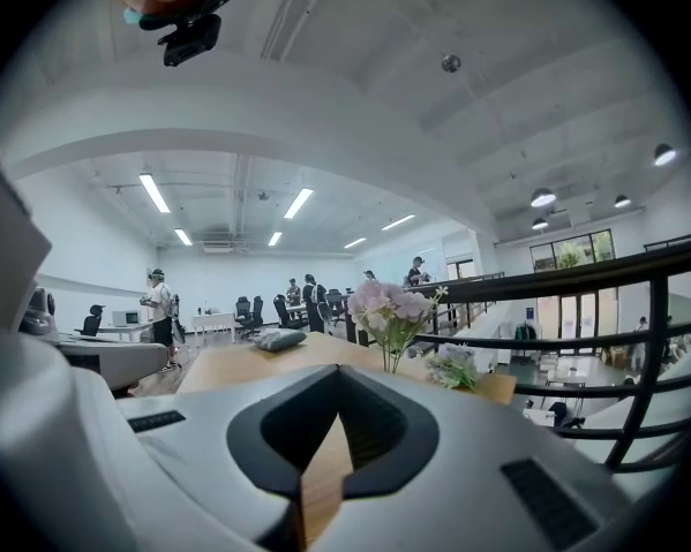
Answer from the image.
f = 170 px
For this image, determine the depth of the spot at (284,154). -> 3.5 feet
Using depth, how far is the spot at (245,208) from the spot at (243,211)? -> 0.4 feet
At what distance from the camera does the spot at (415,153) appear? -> 6.4 feet
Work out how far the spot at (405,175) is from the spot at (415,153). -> 2.1 feet
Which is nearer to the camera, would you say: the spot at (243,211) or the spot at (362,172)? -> the spot at (362,172)
